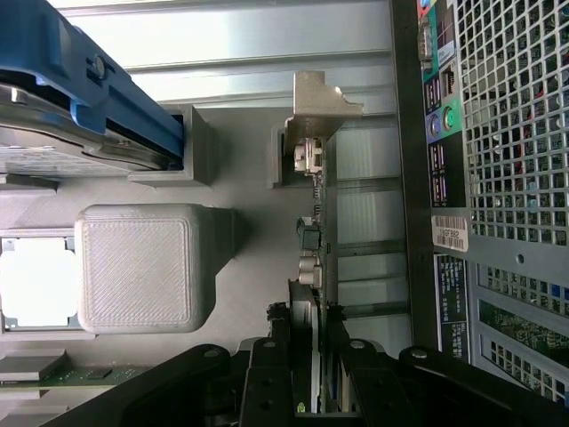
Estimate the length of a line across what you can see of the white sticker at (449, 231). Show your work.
True size: about 1.7 cm
Edges: (449, 216), (449, 248)
Apparent size = 248 - 216 = 32 px
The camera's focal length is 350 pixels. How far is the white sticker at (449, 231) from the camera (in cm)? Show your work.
Distance = focal length * true size / apparent size = 350 * 1.7 / 32 = 18.6 cm
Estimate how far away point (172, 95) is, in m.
0.219
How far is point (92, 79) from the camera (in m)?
0.091
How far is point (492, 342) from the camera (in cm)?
18.8
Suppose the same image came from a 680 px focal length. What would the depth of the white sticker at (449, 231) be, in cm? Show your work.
Distance = focal length * true size / apparent size = 680 * 1.7 / 32 = 36.1 cm
